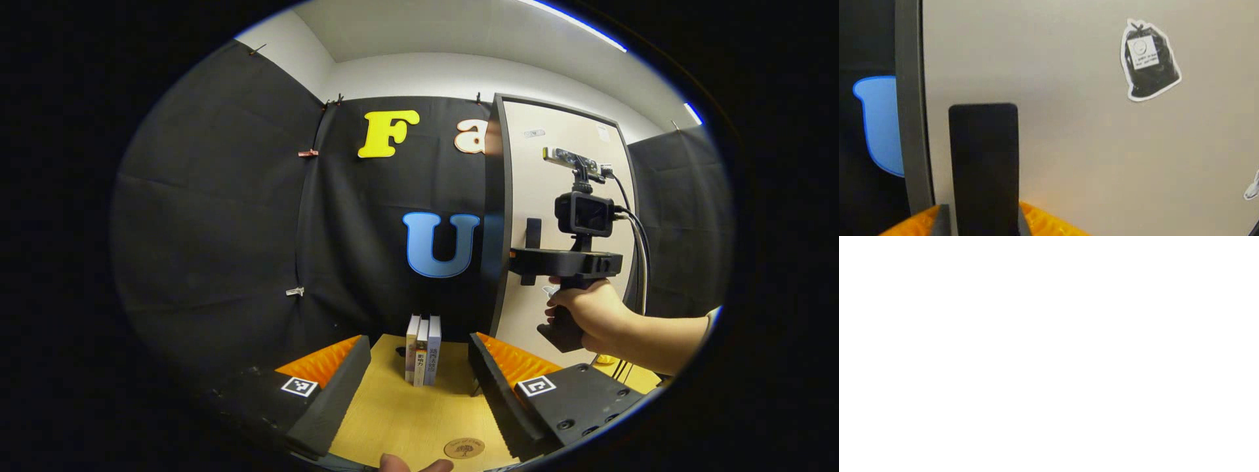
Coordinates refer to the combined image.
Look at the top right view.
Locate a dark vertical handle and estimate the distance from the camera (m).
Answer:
(984, 170), 0.120 m

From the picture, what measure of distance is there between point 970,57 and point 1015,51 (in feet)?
0.091

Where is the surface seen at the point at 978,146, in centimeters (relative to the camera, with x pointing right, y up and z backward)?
(-3.2, -1.6, -11.8)

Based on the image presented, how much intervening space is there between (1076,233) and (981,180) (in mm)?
56

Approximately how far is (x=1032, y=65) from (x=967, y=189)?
89mm

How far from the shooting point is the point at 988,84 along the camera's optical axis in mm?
148

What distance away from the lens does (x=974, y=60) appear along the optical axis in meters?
0.143

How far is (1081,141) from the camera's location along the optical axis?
174 mm

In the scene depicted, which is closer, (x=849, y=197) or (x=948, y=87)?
(x=948, y=87)

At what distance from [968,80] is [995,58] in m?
0.022

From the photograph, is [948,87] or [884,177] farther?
[884,177]

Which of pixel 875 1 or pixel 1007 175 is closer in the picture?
pixel 1007 175

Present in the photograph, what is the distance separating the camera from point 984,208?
12.3 centimetres

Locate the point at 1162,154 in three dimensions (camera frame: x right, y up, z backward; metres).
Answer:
(0.095, -0.035, -0.200)

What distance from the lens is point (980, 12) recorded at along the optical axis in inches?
5.52

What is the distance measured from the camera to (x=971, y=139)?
0.117 m

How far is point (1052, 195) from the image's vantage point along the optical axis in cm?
17.0

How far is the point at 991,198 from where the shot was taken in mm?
123
